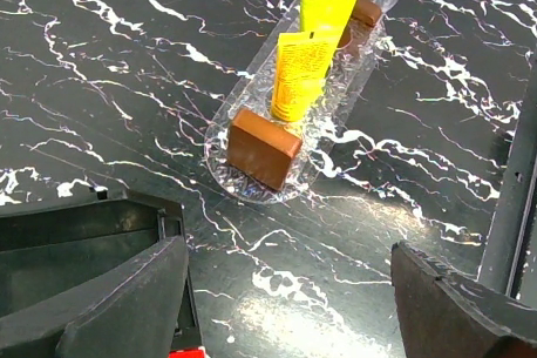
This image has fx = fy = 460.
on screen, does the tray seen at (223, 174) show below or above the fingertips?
Above
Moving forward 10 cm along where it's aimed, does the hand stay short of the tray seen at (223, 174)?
Yep
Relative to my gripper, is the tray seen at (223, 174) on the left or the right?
Left
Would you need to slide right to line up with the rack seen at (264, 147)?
Nope
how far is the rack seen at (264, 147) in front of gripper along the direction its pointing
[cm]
19.1 cm
